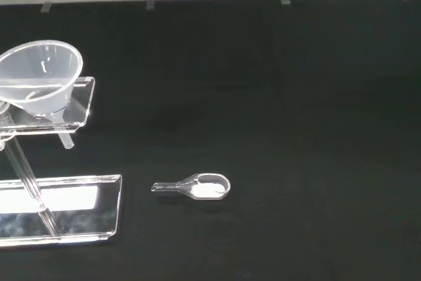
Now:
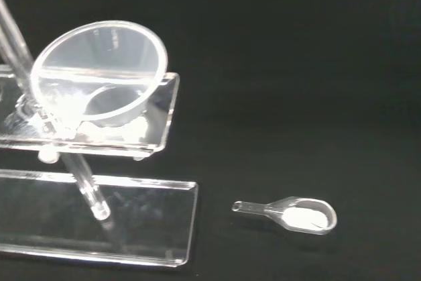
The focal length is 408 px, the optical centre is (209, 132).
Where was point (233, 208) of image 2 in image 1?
[152, 189]
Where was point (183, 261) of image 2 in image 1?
[112, 232]
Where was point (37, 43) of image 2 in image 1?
out of view
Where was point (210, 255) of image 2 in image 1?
[135, 226]
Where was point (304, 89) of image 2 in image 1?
[204, 99]
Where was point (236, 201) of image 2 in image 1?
[154, 183]
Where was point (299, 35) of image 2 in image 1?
[199, 60]
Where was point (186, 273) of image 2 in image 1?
[116, 242]
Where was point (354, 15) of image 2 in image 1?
[241, 43]
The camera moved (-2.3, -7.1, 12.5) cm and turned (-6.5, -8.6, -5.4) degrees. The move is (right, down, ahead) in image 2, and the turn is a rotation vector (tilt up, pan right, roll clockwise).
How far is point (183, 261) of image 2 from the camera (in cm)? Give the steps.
In image 1: (112, 232)
Lens distortion: small
Without the rotation = (112, 232) rotated by (6.5, 8.6, 5.4) degrees = (170, 176)
Disparity in y = 176 − 261 = -85 px
Pixels from centre = 176 − 132 = 44 px
Depth = (focal length × move down − pixels from centre × move ahead) / disparity = (408 × (-7.1) − 44 × 12.5) / (-85) = (-2896.8 − 550) / (-85) = -3446.8 / (-85) = 40.6 cm
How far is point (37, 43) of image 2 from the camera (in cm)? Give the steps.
In image 1: out of view, so can't triangulate
Estimated depth ≈ 64.0 cm
